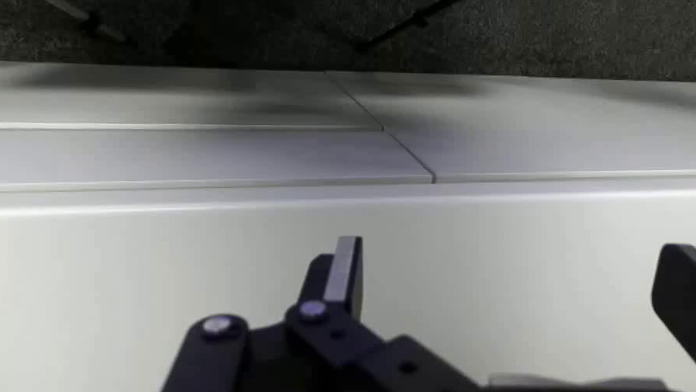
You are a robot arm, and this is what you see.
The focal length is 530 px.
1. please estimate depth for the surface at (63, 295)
35 centimeters
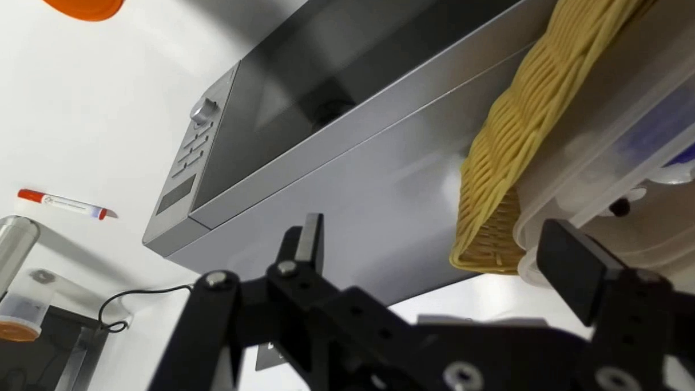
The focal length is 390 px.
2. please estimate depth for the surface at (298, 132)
27 centimeters
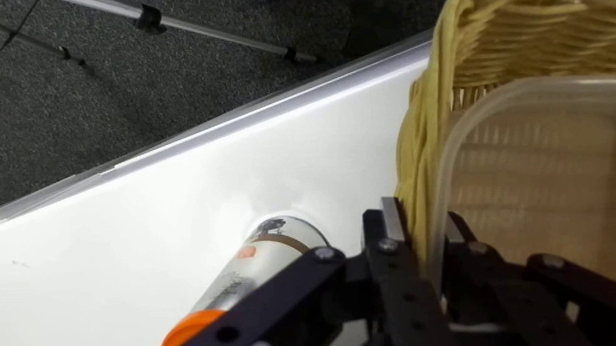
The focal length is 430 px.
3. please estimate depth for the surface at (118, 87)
134 centimeters
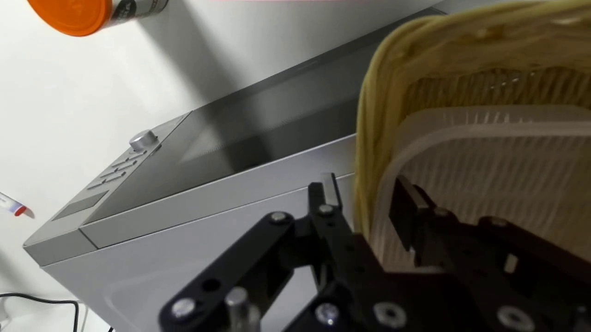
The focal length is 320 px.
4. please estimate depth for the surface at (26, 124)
51 centimeters
